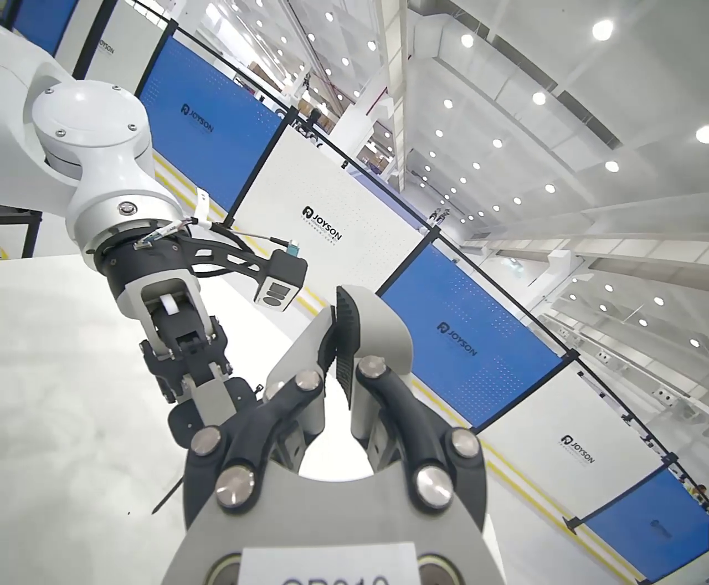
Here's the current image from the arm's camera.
Q1. Need the farther of the spot at pixel (x=306, y=87) and the spot at pixel (x=337, y=227) from the camera.
Options: the spot at pixel (x=306, y=87) | the spot at pixel (x=337, y=227)
A1. the spot at pixel (x=306, y=87)

Q2. Quick one: depth of the spot at pixel (x=347, y=455)?
Options: 0.8 feet | 1.6 feet
A2. 1.6 feet

Q3. The spot at pixel (x=529, y=165) vs the spot at pixel (x=530, y=223), which is nearer the lens?
Options: the spot at pixel (x=529, y=165) | the spot at pixel (x=530, y=223)
A3. the spot at pixel (x=529, y=165)

